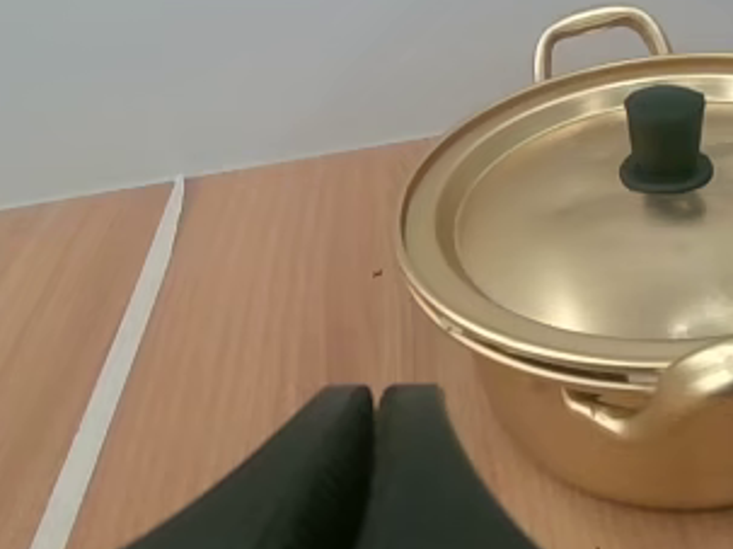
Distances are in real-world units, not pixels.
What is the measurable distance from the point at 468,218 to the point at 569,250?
46mm

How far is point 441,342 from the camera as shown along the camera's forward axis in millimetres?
357

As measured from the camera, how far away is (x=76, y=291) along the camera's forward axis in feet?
1.467

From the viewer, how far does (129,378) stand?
383 millimetres

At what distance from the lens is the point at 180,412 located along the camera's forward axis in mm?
359

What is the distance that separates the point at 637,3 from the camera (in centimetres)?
44.8

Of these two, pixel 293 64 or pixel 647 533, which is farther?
pixel 293 64

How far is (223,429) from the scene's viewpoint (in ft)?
1.132

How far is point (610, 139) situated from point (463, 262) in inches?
2.89

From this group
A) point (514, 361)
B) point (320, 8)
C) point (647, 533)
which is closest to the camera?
point (514, 361)

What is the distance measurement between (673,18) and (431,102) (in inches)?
5.13

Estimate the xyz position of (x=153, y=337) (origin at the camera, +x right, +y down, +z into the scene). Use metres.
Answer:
(-0.086, 0.025, 0.403)

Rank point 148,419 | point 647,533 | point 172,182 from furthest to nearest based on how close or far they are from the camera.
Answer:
point 172,182 → point 148,419 → point 647,533

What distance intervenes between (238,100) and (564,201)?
254 mm

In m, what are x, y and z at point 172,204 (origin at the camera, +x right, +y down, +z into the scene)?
(-0.097, -0.036, 0.495)

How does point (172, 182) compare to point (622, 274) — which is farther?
point (172, 182)

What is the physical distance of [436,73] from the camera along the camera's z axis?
47.6cm

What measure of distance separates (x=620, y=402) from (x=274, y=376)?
0.169m

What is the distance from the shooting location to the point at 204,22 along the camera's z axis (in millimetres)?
465

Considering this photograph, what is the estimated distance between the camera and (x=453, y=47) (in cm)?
46.7

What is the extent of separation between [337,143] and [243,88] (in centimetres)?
5.6

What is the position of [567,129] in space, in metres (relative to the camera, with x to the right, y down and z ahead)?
(0.071, -0.052, 0.328)

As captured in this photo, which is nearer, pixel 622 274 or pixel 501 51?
pixel 622 274
